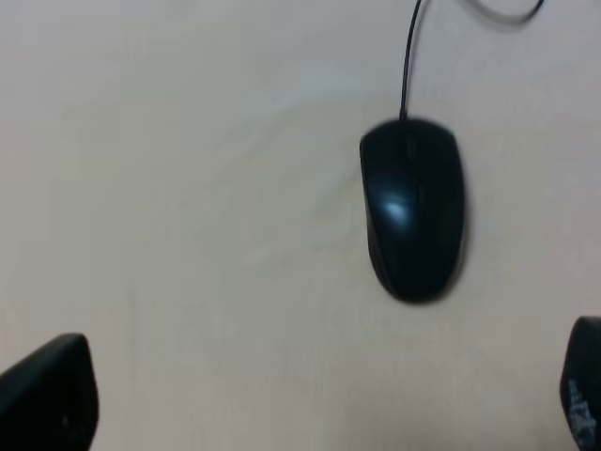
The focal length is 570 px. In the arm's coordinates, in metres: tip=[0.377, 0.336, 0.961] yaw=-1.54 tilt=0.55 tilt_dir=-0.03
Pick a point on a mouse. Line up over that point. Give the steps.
Mouse: pixel (413, 206)
Going straight down, the gripper lands at: (297, 332)
Offset right in the picture ≈ 0.066 m
Offset up in the picture ≈ 0.071 m
Picture right, in the arm's axes = (cos(yaw), sin(yaw)) = (cos(-1.54), sin(-1.54)) = (0.031, -1.000)
Picture up, in the arm's axes = (-sin(yaw), cos(yaw)) = (1.000, 0.031)
Move = offset right · picture right + offset up · picture up = 0.066 · (0.031, -1.000) + 0.071 · (1.000, 0.031) = (0.073, -0.064) m
New position = tip + move = (0.377, 0.336) + (0.073, -0.064) = (0.450, 0.272) m
Distance to move = √(0.073² + (-0.064)²) = 0.097 m
Already lined up (within 0.02 m)? 0.097 ≥ 0.02, so no
